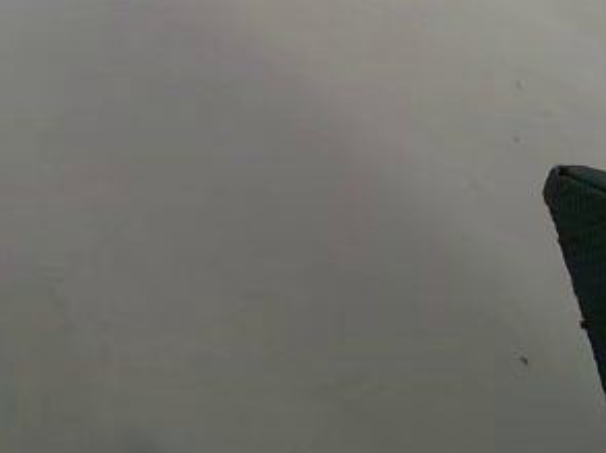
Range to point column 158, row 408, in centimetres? 14.8 cm
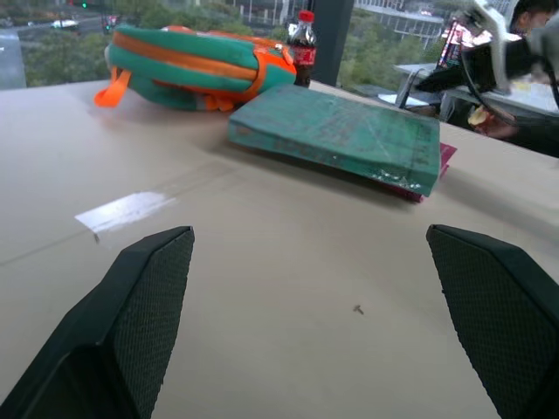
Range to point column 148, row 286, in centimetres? 7.0 cm
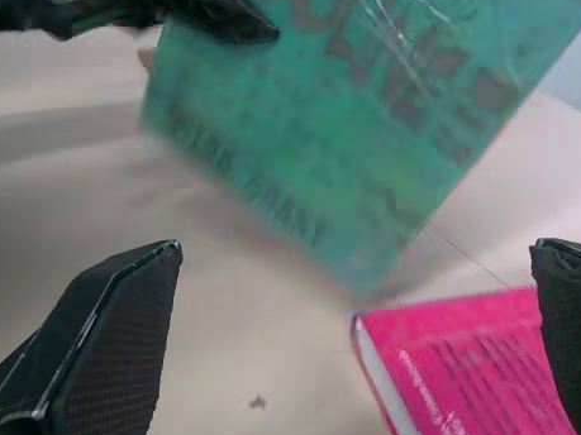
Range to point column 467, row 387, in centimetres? 25.1 cm
